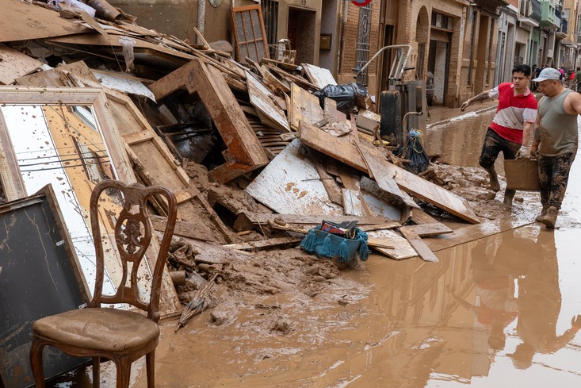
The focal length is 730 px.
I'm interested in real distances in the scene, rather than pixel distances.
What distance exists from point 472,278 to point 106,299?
11.7ft

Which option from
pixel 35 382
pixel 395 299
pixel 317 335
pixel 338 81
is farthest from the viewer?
pixel 338 81

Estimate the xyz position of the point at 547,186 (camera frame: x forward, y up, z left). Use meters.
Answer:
(8.29, 0.09, -2.80)

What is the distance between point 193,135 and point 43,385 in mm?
4540

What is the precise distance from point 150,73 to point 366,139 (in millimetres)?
3109

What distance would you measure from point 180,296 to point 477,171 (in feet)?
24.5

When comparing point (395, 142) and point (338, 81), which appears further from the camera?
point (338, 81)

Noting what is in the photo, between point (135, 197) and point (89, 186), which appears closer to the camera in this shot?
point (135, 197)

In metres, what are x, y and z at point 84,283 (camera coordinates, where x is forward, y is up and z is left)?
(3.98, -0.49, 1.14)

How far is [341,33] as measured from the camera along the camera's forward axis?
15.8 meters

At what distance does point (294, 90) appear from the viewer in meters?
9.29

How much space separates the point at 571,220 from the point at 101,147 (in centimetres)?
571

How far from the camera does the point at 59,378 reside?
3710 mm

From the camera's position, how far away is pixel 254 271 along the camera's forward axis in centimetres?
560

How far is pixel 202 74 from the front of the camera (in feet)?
23.5

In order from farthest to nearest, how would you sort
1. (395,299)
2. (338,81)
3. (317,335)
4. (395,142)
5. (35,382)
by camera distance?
1. (338,81)
2. (395,142)
3. (395,299)
4. (317,335)
5. (35,382)

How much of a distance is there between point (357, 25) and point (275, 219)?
10.8m

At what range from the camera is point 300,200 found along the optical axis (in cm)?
708

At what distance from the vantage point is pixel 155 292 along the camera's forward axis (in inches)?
143

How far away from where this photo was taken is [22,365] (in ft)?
11.7

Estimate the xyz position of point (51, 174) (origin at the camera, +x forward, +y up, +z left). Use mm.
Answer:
(4846, 133, 1618)

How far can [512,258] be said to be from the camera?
273 inches

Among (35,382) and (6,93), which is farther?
(6,93)
